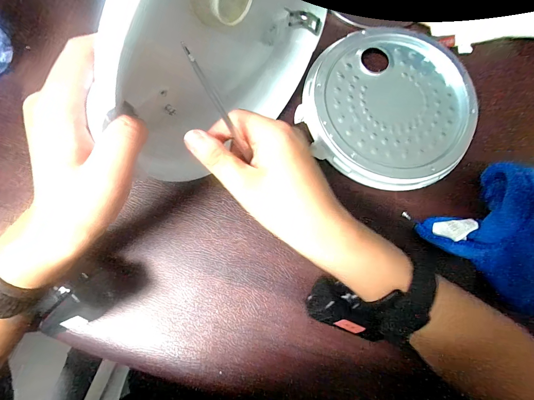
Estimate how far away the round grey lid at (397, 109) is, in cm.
33.5
